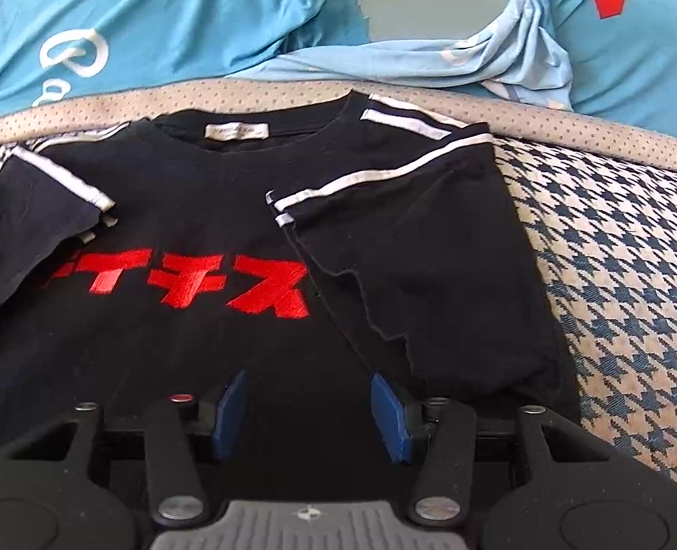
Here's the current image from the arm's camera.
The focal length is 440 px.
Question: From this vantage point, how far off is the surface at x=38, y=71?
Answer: 30.7 cm.

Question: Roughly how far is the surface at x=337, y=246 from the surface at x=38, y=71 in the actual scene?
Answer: 34.0 cm.

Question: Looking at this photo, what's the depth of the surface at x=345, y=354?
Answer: 19.2 cm.

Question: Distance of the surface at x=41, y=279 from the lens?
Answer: 20.6 cm.

